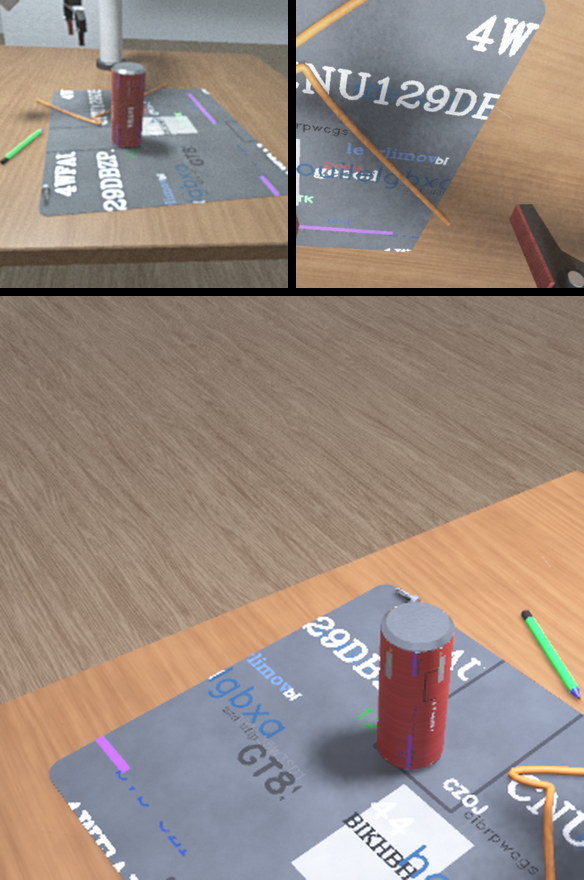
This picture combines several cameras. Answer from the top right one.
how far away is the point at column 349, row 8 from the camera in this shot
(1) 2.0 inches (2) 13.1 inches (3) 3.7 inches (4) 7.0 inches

4

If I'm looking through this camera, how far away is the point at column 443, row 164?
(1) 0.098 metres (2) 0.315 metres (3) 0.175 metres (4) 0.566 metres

2

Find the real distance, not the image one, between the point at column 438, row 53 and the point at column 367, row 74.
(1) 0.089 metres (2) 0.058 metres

2

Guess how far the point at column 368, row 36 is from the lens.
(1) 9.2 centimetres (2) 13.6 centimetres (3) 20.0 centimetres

3

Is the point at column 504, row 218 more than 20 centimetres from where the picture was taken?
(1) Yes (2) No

1

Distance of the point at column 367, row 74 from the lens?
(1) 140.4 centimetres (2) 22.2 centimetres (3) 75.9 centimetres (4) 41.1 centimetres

2

